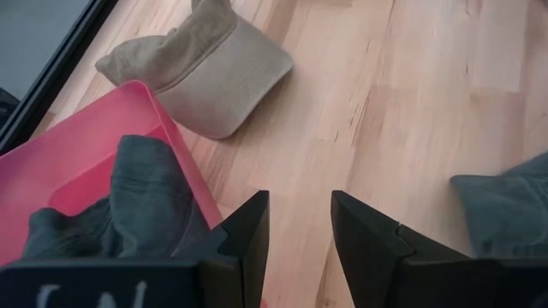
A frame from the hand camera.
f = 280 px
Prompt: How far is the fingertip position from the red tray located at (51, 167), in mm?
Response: 310

